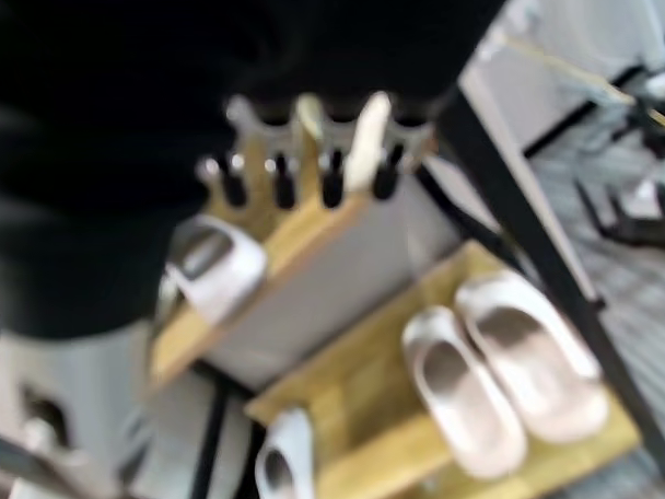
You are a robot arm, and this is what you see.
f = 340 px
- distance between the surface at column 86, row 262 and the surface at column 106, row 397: 46 millimetres
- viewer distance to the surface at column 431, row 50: 73 millimetres
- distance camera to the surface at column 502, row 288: 470 millimetres
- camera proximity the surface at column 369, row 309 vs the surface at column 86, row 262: The surface at column 86, row 262
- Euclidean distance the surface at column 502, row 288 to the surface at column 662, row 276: 489 millimetres
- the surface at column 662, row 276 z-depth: 707 millimetres
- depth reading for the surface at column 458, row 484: 596 millimetres
